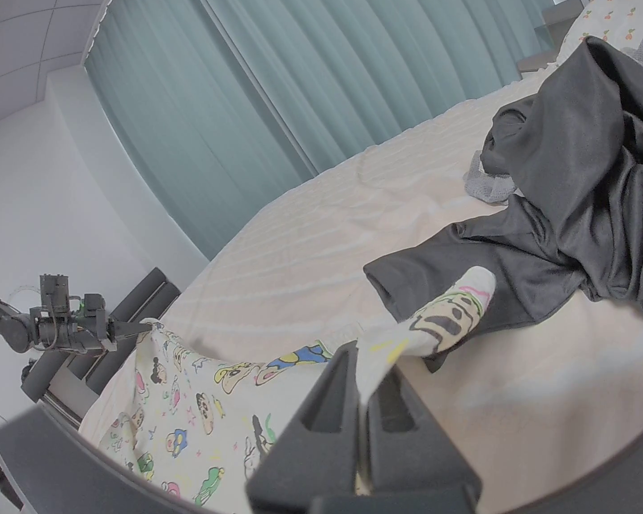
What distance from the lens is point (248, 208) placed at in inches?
71.18

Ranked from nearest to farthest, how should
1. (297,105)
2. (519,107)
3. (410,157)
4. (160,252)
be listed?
(519,107) → (410,157) → (297,105) → (160,252)

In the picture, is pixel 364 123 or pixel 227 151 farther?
pixel 227 151

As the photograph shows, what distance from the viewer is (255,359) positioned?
0.940 ft

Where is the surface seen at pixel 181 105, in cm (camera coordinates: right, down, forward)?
(-107.6, -105.9, 137.1)

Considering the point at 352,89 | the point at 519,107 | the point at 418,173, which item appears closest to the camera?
the point at 519,107

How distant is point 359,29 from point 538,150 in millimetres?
1266

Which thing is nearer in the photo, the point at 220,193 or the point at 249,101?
the point at 249,101

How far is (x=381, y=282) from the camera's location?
0.221 meters

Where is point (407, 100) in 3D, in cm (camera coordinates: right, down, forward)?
(42.9, -79.7, 96.8)

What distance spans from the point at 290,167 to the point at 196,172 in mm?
899

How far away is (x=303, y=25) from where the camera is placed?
85.5 centimetres

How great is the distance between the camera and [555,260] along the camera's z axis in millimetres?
112

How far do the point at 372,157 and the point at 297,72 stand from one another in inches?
30.75

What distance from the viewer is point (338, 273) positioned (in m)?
0.322

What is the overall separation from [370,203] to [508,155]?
29.7 cm

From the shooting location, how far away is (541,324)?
109 millimetres

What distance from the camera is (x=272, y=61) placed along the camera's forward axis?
1029mm

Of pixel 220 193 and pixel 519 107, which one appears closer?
pixel 519 107

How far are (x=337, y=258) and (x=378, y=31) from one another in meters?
1.192

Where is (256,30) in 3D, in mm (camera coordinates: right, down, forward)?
(-422, -1239, 923)

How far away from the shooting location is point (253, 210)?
1796 millimetres

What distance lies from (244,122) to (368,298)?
1.529m
